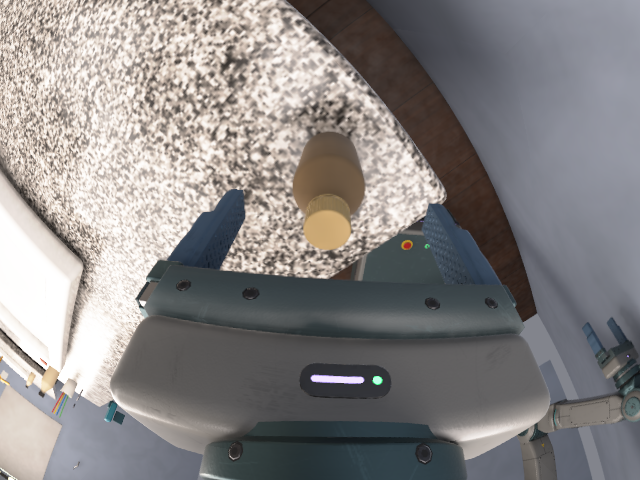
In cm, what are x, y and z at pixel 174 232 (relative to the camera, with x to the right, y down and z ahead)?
(-18.2, -0.9, 31.1)

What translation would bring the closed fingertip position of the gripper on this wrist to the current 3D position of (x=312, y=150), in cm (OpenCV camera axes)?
(-1.5, -4.7, 3.1)

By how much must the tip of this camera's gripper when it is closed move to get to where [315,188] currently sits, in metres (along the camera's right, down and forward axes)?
(-0.012, -0.013, 0.002)

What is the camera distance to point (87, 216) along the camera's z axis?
0.302 m

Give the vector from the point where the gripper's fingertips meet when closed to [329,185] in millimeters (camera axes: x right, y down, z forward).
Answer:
(-4, -14, 0)

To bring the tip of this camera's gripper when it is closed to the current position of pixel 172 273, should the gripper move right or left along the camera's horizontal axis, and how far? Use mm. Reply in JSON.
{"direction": "left", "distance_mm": 55}

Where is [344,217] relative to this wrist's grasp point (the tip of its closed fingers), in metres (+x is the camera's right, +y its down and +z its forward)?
(0.003, 0.007, -0.021)

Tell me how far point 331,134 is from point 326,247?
0.392 feet

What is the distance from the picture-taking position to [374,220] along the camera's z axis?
291 mm

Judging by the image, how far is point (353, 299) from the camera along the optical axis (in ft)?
0.237

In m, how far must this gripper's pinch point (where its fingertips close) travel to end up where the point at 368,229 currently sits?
0.142

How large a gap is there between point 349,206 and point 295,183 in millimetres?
41

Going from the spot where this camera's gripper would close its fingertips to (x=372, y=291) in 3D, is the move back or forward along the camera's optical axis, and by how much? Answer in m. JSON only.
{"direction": "back", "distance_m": 0.088}

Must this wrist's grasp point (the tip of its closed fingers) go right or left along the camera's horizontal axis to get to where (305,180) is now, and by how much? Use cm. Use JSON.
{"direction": "left", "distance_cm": 1.9}

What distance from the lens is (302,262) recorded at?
328 mm

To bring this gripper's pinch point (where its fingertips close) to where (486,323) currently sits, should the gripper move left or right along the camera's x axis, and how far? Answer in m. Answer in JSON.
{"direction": "right", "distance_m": 0.037}

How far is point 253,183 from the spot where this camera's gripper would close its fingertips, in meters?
0.140

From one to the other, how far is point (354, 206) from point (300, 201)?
0.035m

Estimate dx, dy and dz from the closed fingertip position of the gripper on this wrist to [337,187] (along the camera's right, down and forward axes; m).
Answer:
(0.001, -0.013, 0.000)

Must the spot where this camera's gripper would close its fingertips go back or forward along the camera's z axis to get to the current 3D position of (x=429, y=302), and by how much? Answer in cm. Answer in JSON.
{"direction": "back", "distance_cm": 9.1}
